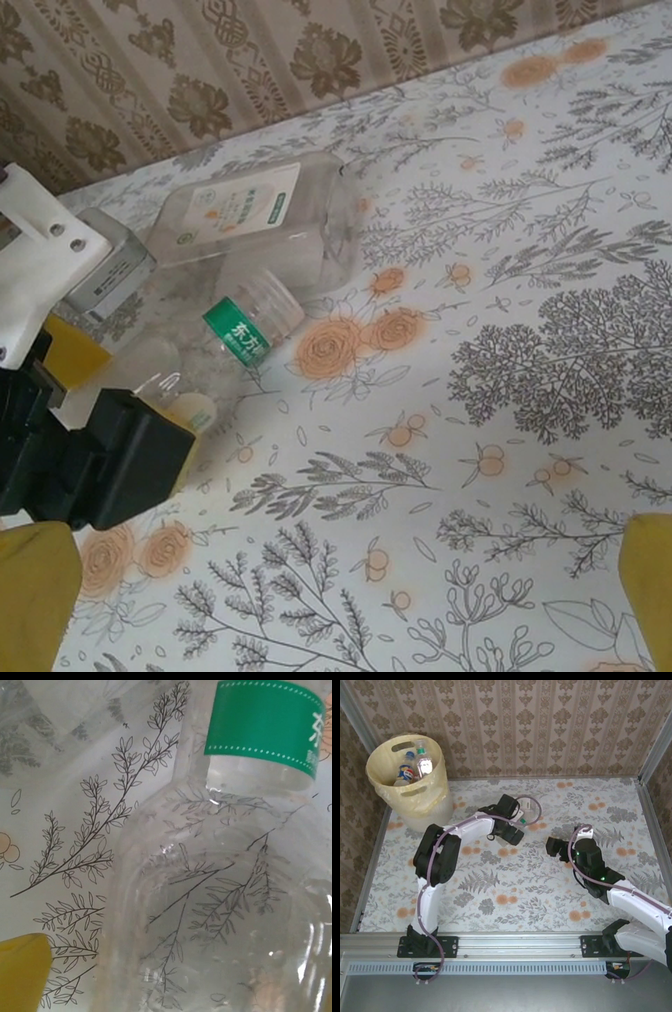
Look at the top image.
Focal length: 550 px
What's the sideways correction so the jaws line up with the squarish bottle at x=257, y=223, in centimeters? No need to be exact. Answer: My estimate is 5 cm left.
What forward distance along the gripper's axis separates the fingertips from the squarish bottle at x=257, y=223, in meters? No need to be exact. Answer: 0.27 m from the fingertips.
